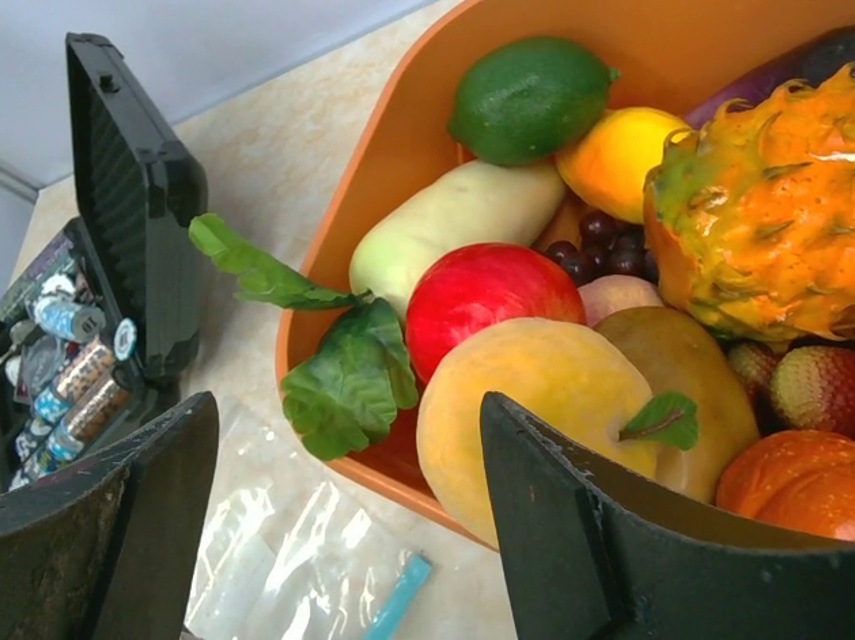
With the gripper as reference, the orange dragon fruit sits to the right.
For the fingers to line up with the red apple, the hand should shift 52 millimeters right.
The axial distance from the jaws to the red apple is 83 millimeters.
